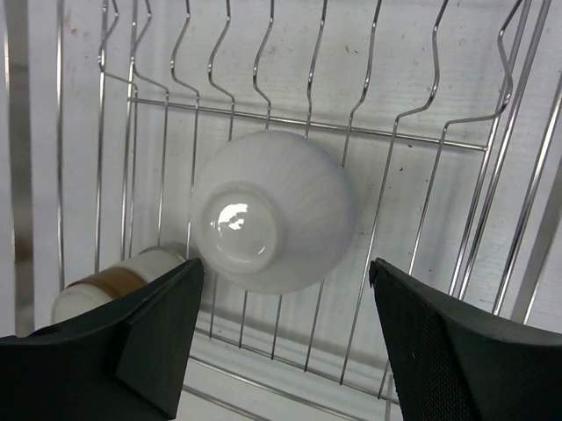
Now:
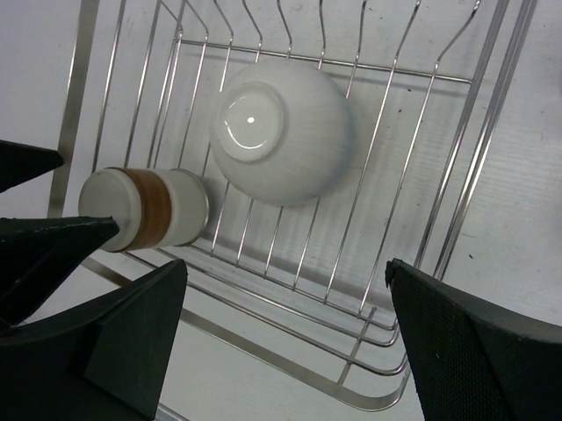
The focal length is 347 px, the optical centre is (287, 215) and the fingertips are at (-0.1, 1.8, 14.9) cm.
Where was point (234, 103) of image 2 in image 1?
[218, 208]
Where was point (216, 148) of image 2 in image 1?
[203, 254]
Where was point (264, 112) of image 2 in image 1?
[257, 219]
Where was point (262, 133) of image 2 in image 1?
[257, 243]
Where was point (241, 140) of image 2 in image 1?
[233, 253]
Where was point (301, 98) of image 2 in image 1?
[298, 195]
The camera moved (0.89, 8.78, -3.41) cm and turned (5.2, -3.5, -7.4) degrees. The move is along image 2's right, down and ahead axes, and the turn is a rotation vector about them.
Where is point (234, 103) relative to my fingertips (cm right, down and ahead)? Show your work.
Match in image 1: (218, 208)
Lens distortion: small
Corrected for the turn = (218, 208) rotated by (-5.2, 3.5, 7.4) degrees = (239, 232)
Disparity in y = 232 - 103 = 129 px
Pixels from centre = 232 - 215 = 17 px
Depth = (focal length × move down - pixels from centre × move ahead) / disparity = (347 × 8.78 - 17 × (-3.41)) / 129 = (3046.66 - (-57.97)) / 129 = 3104.63 / 129 = 24.1 cm
Right of the camera = (x - centre x) × depth / focal length = (234 - 287) × 24.1 / 347 = -3.7 cm
Down from the camera = (y - centre y) × depth / focal length = (103 - 215) × 24.1 / 347 = -7.8 cm
From the fingertips = (right, down, depth) - fingertips = (-3.7, -7.8, 24.1) - (-0.1, 1.8, 14.9) = (-3.6, -9.6, 9.2) cm
Would closing now pinch that exact spot? no
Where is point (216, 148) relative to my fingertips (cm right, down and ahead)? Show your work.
Match in image 1: (203, 254)
Lens distortion: small
Corrected for the turn = (203, 254) rotated by (-5.2, 3.5, 7.4) degrees = (218, 276)
Disparity in y = 276 - 148 = 128 px
Pixels from centre = 276 - 215 = 61 px
Depth = (focal length × move down - pixels from centre × move ahead) / disparity = (347 × 8.78 - 61 × (-3.41)) / 128 = (3046.66 - (-208.01)) / 128 = 3254.67 / 128 = 25.4 cm
Right of the camera = (x - centre x) × depth / focal length = (216 - 287) × 25.4 / 347 = -5.2 cm
Down from the camera = (y - centre y) × depth / focal length = (148 - 215) × 25.4 / 347 = -4.9 cm
From the fingertips = (right, down, depth) - fingertips = (-5.2, -4.9, 25.4) - (-0.1, 1.8, 14.9) = (-5.1, -6.7, 10.5) cm
Would closing now pinch that exact spot? no
